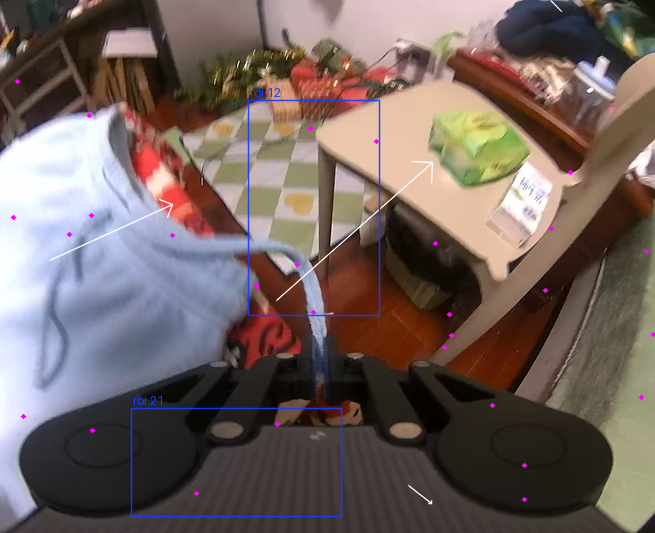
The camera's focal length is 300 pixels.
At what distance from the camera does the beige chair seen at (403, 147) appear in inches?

15.1 inches

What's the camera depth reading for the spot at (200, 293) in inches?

6.8 inches

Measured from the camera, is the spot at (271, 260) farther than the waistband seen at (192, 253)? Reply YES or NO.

YES

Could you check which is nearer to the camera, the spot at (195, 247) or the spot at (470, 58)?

the spot at (195, 247)

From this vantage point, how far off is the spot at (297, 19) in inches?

44.2 inches

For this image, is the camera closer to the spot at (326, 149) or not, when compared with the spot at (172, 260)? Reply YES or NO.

NO

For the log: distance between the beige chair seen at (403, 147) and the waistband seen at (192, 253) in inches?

12.8 inches

